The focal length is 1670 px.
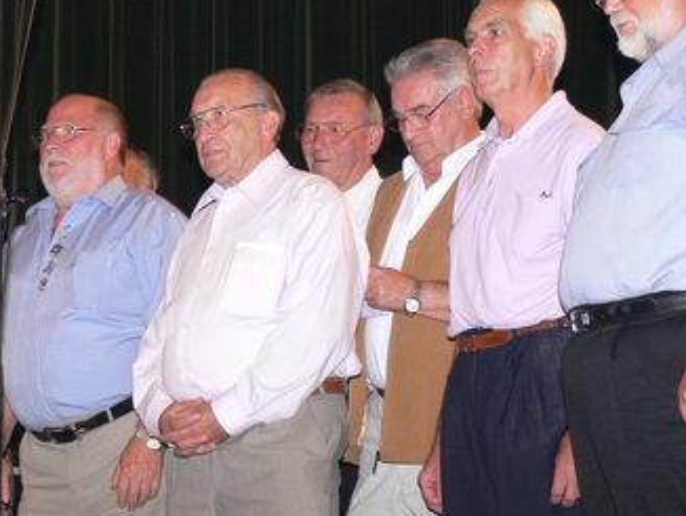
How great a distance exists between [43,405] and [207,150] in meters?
0.73

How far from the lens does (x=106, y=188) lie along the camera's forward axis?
4.20 metres

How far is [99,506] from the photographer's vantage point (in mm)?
3888

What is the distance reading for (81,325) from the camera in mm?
3971

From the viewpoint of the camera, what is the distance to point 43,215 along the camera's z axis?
4293 mm

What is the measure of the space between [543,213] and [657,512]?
83cm

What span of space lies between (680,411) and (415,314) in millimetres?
1134

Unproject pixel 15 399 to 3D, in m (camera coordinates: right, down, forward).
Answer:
(-0.79, 0.34, 4.03)

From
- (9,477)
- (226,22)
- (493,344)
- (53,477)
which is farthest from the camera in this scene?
(226,22)

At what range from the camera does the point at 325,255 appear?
3.64 m

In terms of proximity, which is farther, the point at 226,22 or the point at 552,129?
the point at 226,22

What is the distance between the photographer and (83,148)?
13.8 ft

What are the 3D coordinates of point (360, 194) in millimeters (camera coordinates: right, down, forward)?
(48, -171, 4548)

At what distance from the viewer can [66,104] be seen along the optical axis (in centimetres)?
427

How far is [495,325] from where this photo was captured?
3.27 metres

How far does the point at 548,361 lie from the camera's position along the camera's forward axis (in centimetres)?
318

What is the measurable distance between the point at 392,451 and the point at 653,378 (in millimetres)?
1070

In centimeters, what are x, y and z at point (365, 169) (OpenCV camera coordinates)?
(6, -25, 467)

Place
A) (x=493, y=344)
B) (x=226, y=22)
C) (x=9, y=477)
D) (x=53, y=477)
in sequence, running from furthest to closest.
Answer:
(x=226, y=22), (x=9, y=477), (x=53, y=477), (x=493, y=344)

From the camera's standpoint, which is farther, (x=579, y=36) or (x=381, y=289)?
(x=579, y=36)

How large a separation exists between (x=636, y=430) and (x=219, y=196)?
4.88 ft

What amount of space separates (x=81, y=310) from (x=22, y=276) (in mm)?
253
